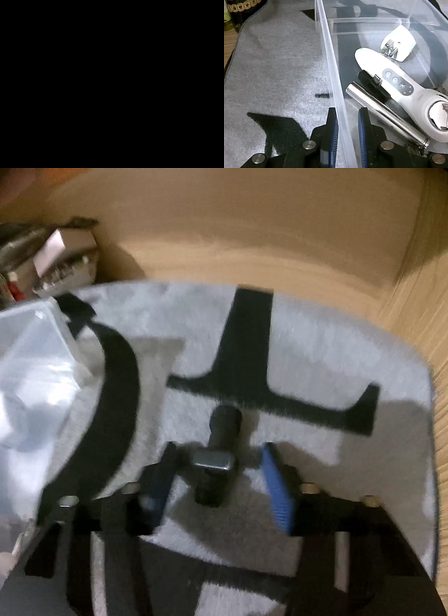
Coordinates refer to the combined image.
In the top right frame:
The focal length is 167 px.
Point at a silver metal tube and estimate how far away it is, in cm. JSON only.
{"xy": [385, 113], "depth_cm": 15.9}
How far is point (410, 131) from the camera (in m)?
0.147
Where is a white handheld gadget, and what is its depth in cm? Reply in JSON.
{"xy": [407, 91], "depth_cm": 16.6}
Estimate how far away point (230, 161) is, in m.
0.118
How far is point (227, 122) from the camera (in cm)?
14.3
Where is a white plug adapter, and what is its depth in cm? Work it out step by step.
Location: (400, 42)
Endpoints: (387, 34), (409, 54)
Size in the image = sqrt((409 - 387)^2 + (54 - 34)^2) = 30 px
Actual size ≈ 3.8 cm
Depth = focal length * actual size / size in the image = 167 * 3.8 / 30 = 21.2 cm
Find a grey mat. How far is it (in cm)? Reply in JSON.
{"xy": [279, 64], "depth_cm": 20.2}
